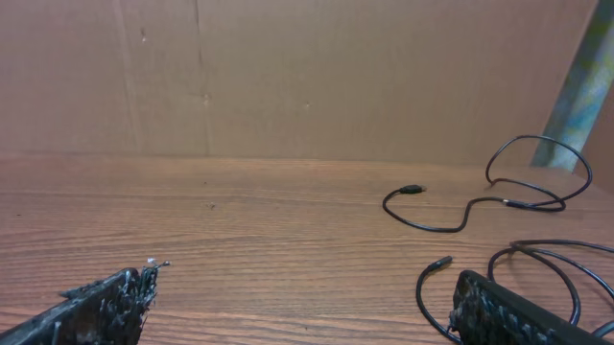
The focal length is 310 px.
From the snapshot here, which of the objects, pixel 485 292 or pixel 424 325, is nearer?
pixel 485 292

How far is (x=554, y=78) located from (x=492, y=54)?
128 millimetres

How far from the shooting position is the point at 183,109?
1.955 ft

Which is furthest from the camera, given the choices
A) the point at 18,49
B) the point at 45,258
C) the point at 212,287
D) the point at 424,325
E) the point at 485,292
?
the point at 18,49

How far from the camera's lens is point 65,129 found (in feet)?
2.013

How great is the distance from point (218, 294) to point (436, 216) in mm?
323

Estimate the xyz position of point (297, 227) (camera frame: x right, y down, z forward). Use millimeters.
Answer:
(-9, 77, 426)

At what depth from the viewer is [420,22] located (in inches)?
20.75

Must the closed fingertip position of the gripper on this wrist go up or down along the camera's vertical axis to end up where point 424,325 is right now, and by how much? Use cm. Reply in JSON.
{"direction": "down", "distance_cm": 11.1}

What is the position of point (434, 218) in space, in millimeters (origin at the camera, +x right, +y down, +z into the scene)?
(190, 69, 454)

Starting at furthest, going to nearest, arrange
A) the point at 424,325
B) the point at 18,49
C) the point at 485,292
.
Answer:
the point at 18,49 → the point at 424,325 → the point at 485,292

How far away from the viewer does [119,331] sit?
0.081m

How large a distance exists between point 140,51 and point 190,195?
28.3cm

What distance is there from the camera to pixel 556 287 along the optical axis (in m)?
0.337

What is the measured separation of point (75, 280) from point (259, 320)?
207 mm

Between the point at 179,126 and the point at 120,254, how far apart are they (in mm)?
307

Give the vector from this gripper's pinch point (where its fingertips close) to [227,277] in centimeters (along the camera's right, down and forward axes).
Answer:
(-8.3, 8.2, 24.6)

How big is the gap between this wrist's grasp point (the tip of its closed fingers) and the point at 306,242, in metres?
0.307

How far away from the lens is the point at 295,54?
0.552 m

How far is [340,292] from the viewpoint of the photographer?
0.325 m

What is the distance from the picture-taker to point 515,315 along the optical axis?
0.068m

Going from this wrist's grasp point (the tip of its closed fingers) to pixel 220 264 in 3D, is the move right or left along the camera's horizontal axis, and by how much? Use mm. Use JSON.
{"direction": "left", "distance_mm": 97}

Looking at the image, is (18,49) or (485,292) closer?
(485,292)

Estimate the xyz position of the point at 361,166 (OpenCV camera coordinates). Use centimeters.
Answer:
(11.2, -0.9, 61.2)

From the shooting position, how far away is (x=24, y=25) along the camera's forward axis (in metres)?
0.538

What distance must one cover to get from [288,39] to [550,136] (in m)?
0.542
